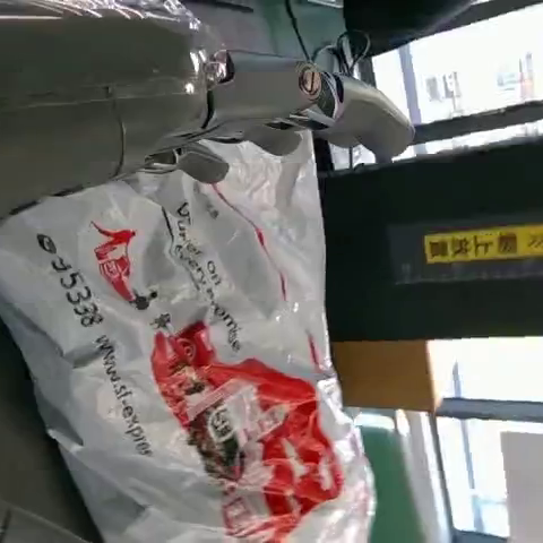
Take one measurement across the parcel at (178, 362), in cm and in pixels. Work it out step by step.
Physical size ≈ 12.5 cm
Opposite edges: (35, 390), (327, 334)
Apparent size = sqrt((327 - 35)^2 + (390 - 334)^2) = 297 px
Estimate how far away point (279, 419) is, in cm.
20.6
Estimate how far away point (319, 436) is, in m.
0.218
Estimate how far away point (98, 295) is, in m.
0.149
